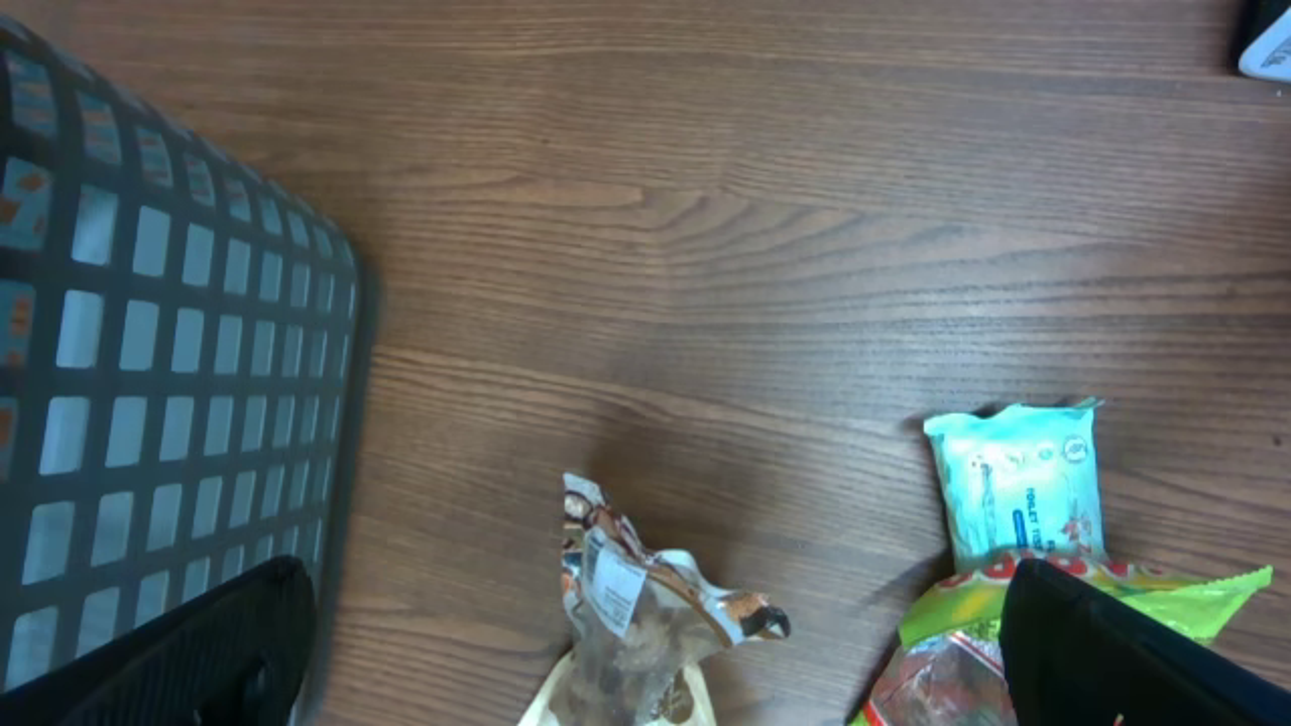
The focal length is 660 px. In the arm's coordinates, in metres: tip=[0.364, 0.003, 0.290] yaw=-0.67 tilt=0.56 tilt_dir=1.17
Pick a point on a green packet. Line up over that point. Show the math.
Green packet: pixel (1191, 603)
Going straight down, the gripper lands at: (728, 466)
Gap right in the picture ≈ 0.192 m
Gap up in the picture ≈ -0.047 m
Picture right, in the arm's axes = (cos(yaw), sin(yaw)) = (cos(-0.67), sin(-0.67)) = (0.784, -0.621)
Picture up, in the arm's axes = (-sin(yaw), cos(yaw)) = (0.621, 0.784)
Move = gap right · picture right + gap up · picture up = 0.192 · (0.784, -0.621) + (-0.047) · (0.621, 0.784) = (0.121, -0.156) m
Goal = tip + move = (0.364, 0.003) + (0.121, -0.156) = (0.485, -0.153) m
Length of the move = √(0.121² + (-0.156)²) = 0.197 m
Lined up already (within 0.02 m)? 0.197 ≥ 0.02, so no
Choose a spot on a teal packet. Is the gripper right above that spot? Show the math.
Teal packet: pixel (1015, 456)
Going straight down, the gripper lands at: (728, 466)
Gap right in the picture ≈ 0.144 m
Gap up in the picture ≈ 0.010 m
Picture right, in the arm's axes = (cos(yaw), sin(yaw)) = (cos(-0.67), sin(-0.67)) = (0.784, -0.621)
Picture up, in the arm's axes = (-sin(yaw), cos(yaw)) = (0.621, 0.784)
Move = gap right · picture right + gap up · picture up = 0.144 · (0.784, -0.621) + 0.010 · (0.621, 0.784) = (0.119, -0.082) m
Goal = tip + move = (0.364, 0.003) + (0.119, -0.082) = (0.483, -0.079) m
Length of the move = √(0.119² + (-0.082)²) = 0.145 m
Lined up (within 0.02 m)? 0.145 ≥ 0.02, so no
